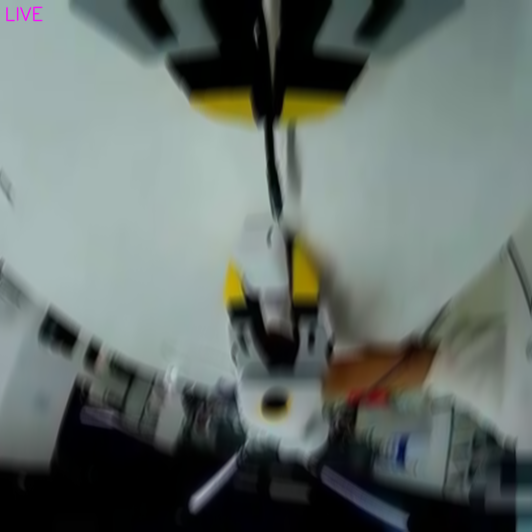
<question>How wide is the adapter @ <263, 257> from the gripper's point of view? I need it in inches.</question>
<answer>1.5</answer>
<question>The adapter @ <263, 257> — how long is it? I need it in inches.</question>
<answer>2.1</answer>
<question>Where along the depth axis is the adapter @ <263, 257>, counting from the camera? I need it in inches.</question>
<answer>7.2</answer>
